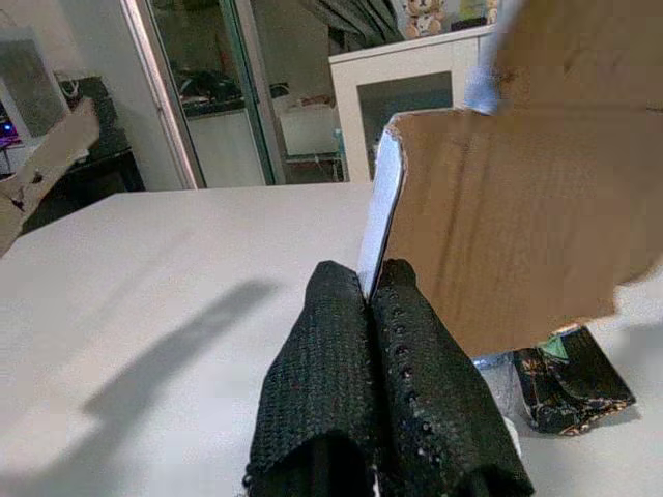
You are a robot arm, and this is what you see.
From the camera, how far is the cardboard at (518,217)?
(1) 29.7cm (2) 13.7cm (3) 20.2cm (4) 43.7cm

2

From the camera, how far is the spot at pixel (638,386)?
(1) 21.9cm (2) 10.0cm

1

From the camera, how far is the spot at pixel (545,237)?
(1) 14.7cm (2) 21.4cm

1

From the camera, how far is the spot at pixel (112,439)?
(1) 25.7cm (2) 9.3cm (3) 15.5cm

1

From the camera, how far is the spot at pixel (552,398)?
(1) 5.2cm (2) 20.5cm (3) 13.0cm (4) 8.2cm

2

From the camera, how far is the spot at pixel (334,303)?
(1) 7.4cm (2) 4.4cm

1

